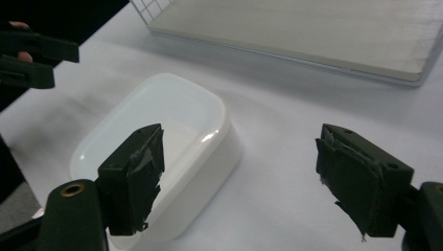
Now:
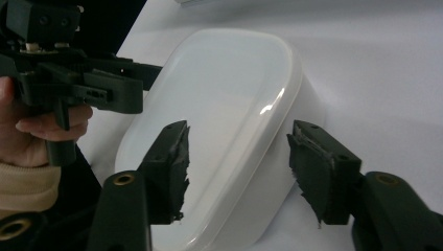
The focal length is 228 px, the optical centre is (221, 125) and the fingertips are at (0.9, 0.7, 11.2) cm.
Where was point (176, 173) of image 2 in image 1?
[139, 180]
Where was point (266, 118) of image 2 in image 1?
[205, 145]
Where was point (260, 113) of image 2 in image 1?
[202, 140]
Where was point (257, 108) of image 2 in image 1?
[200, 136]
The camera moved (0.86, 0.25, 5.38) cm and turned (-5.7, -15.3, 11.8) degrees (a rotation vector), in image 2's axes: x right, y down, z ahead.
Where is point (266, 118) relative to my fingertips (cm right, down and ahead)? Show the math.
In image 1: (205, 145)
Lens distortion: small
With the camera's turn undone = (205, 145) rotated by (5.7, 15.3, -11.8) degrees = (268, 119)
Disparity in x = 268 - 266 = 2 px, too small to triangulate
Depth ~ 10.2 cm
Right of the camera = (x - centre x) * depth / focal length = (266 - 221) * 10.2 / 228 = 2.0 cm
Down from the camera = (y - centre y) * depth / focal length = (118 - 125) * 10.2 / 228 = -0.3 cm
From the fingertips = (right, down, depth) - fingertips = (2.0, -0.3, 10.2) - (0.9, 0.7, 11.2) = (1.1, -1.0, -1.0) cm
Between the fingers? maybe
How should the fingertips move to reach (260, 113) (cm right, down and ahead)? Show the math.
In image 1: (202, 140)
Lens distortion: small
With the camera's turn undone = (202, 140) rotated by (5.7, 15.3, -11.8) degrees = (264, 115)
Disparity in x = 264 - 260 = 4 px, too small to triangulate
Depth ~ 10.4 cm
Right of the camera = (x - centre x) * depth / focal length = (260 - 221) * 10.4 / 228 = 1.8 cm
Down from the camera = (y - centre y) * depth / focal length = (113 - 125) * 10.4 / 228 = -0.5 cm
From the fingertips = (right, down, depth) - fingertips = (1.8, -0.5, 10.4) - (0.9, 0.7, 11.2) = (0.9, -1.2, -0.8) cm
Between the fingers? maybe
